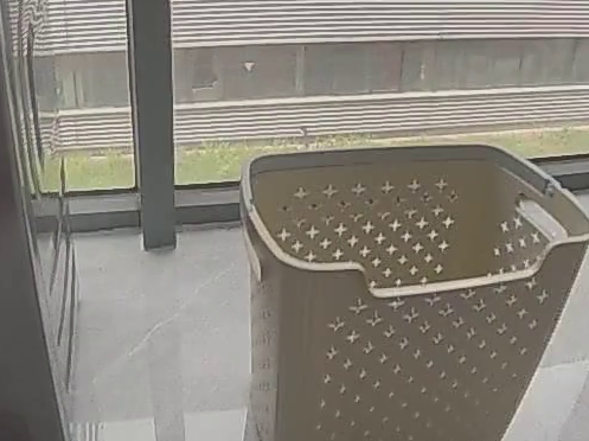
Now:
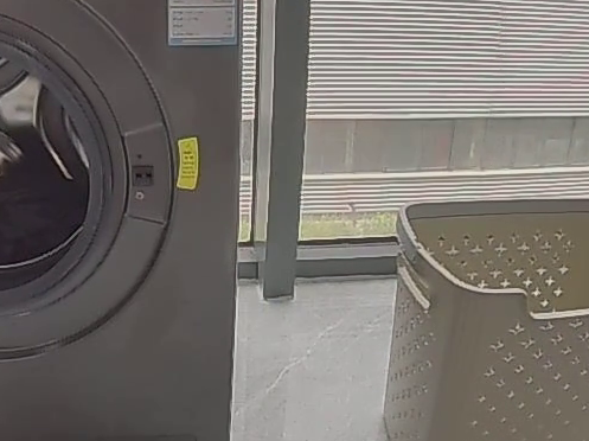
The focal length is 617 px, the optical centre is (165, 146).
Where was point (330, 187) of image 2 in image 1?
[216, 127]
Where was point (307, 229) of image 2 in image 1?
[195, 171]
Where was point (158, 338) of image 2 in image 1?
out of view
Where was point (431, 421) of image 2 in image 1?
[278, 399]
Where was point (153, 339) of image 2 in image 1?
out of view
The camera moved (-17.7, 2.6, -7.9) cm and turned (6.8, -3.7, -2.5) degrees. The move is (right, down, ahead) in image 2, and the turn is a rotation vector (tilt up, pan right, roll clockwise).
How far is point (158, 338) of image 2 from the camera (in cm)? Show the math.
Same point in image 1: out of view, so can't triangulate
Depth by eye: about 68.8 cm
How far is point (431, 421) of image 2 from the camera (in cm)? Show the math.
Same point in image 1: (278, 399)
Lens distortion: too large to triangulate
Depth by eye: about 69.4 cm
